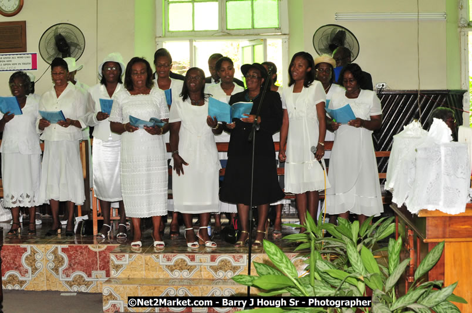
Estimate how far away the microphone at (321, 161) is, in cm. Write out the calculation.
Edges: (312, 146), (325, 169)
Physical size parallel to the image plane ≈ 22.8 cm
Size in pixels = √((325 − 312)² + (169 − 146)²) = 26 px
Focal length ≈ 540 px
Distance from the camera = focal length × physical size ÷ size in pixels = 540 × 22.8 ÷ 26 = 473.5 cm
